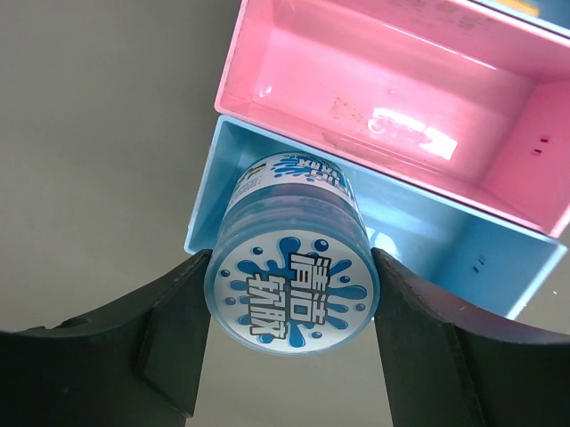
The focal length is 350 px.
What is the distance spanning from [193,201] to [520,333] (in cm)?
21.8

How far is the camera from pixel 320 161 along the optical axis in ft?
0.522

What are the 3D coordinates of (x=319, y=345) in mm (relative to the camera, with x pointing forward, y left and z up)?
(137, -12, -52)

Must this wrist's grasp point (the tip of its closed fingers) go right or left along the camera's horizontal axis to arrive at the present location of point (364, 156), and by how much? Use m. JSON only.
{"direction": "right", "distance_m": 0.036}

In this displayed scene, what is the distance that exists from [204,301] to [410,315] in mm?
72

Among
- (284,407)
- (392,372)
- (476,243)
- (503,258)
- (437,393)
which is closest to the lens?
(437,393)

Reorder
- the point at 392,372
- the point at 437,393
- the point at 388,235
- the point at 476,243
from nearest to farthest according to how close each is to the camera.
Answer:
the point at 437,393 < the point at 392,372 < the point at 476,243 < the point at 388,235

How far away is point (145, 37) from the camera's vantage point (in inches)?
8.47

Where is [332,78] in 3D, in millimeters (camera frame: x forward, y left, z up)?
(210, -26, 82)

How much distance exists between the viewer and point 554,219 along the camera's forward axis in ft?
0.514

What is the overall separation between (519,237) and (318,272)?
0.407ft

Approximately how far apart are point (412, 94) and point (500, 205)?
0.269ft

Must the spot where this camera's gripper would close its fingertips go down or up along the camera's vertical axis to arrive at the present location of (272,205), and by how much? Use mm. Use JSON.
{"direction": "up", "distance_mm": 22}

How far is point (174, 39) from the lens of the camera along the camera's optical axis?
0.702ft

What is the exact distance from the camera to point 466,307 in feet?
0.281

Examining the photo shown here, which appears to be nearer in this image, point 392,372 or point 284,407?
point 392,372

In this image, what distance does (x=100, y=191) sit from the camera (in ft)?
0.826

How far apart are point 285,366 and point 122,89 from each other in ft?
0.790

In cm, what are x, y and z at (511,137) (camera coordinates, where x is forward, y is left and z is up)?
(20.8, -13.4, 4.6)

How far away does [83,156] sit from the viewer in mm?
244

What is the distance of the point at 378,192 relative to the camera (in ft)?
0.749

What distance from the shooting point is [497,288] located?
0.183 meters

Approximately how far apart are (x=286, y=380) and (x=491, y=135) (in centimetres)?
24.0

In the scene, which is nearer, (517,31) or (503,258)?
(517,31)

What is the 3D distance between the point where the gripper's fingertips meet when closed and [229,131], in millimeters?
67

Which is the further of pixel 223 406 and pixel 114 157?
pixel 223 406

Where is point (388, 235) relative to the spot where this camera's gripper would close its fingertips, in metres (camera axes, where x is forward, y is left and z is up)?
(0.089, -0.067, 0.005)
